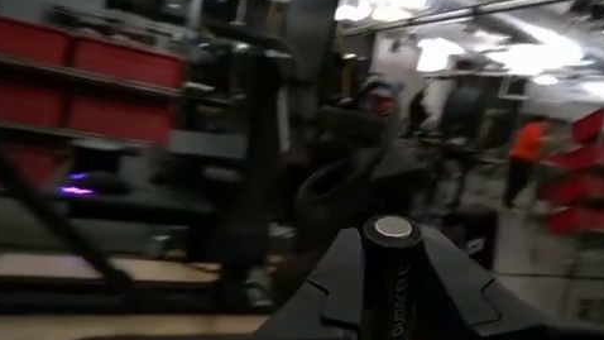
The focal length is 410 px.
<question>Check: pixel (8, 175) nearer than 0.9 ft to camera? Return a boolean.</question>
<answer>False</answer>
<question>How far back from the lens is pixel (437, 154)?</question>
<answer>15.1 ft</answer>
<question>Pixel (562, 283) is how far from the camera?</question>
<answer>11.0 ft</answer>
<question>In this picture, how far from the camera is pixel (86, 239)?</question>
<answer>2.0 ft</answer>
